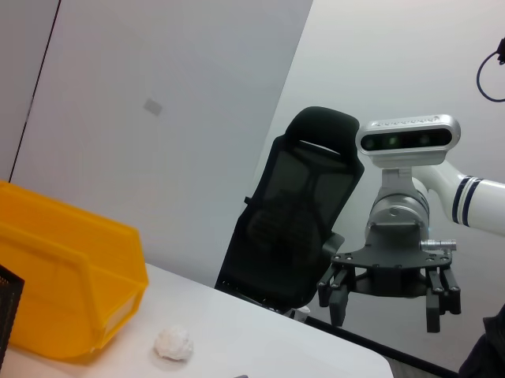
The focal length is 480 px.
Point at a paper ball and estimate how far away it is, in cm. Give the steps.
Pixel: (174, 343)
Edges: (156, 338), (193, 348)
Apparent size = sqrt((193 - 156)**2 + (348 - 338)**2) = 38 px
Physical size ~ 4.5 cm
Distance = focal length * physical size / apparent size = 480 * 4.5 / 38 = 56.8 cm
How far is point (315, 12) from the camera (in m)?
2.404
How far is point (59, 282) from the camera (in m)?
0.461
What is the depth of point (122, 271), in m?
0.587
